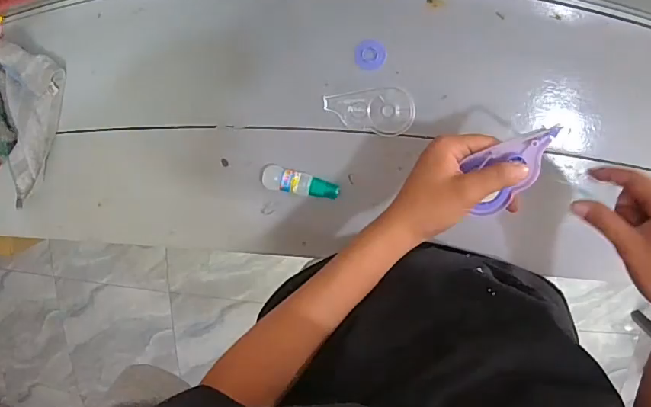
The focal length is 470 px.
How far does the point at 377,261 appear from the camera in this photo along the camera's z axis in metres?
0.334

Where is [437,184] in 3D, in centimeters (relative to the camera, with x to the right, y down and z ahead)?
(7.9, -1.4, 32.5)

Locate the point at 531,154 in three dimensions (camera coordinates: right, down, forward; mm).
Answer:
(149, -40, 321)

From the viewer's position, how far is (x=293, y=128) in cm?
47.0

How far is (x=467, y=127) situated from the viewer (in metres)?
0.441

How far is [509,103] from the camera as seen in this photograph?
43.2cm

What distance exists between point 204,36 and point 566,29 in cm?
37.0

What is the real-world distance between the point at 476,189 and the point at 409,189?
2.04 inches

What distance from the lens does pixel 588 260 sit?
0.446m

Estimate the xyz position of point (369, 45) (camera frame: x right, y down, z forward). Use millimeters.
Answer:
(38, -156, 442)

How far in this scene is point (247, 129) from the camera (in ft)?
1.575

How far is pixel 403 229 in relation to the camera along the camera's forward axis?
331 mm

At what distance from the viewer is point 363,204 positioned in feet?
1.564

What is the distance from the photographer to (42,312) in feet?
5.263
